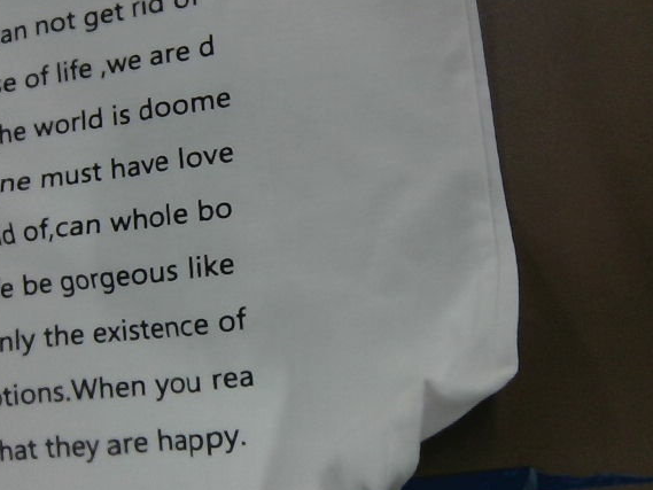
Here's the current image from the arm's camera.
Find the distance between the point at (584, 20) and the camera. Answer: 199 mm
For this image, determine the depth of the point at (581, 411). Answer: 190 mm
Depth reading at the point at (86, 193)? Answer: 221 mm
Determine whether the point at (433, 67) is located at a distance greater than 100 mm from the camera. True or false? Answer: true
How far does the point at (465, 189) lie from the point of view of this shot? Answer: 200 mm
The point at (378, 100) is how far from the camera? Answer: 207 mm
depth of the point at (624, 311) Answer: 191 mm
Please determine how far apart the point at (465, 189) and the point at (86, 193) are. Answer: 153 mm
